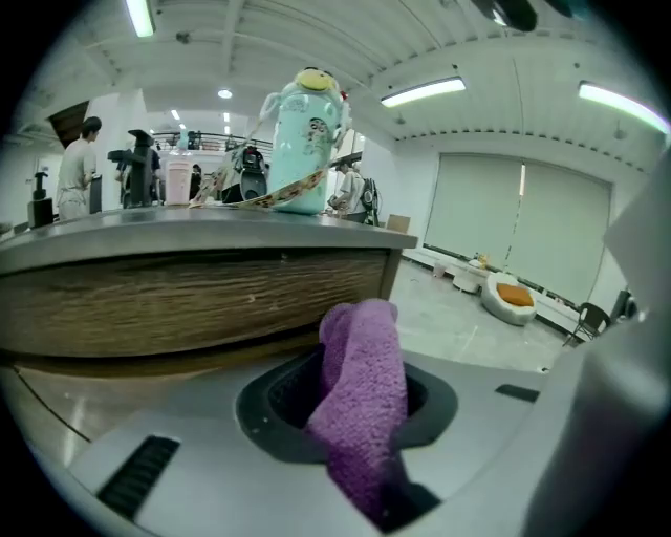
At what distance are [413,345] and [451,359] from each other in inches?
11.63

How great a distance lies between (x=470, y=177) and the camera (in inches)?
90.32

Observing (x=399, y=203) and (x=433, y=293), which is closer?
(x=433, y=293)

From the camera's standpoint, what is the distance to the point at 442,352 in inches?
37.25

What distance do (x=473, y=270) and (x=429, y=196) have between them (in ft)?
5.916

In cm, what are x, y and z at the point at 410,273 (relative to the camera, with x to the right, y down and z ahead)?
(122.7, 8.5, 262.2)

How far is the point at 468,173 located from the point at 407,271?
2315 millimetres

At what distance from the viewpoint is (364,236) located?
9.7 cm

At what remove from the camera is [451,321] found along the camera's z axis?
1.342 m

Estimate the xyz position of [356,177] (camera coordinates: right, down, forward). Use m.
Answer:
(0.211, -1.107, 1.781)

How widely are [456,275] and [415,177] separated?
227.6 cm

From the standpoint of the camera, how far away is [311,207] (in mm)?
176

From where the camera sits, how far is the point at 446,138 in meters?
2.355

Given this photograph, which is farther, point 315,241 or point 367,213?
point 367,213

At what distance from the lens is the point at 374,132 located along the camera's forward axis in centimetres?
281.3

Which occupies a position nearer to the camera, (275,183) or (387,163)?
(275,183)

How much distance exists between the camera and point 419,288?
202.1cm

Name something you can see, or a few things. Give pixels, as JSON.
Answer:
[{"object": "purple cloth", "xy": [362, 388]}, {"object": "wood-grain cabinet door", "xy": [199, 299]}]
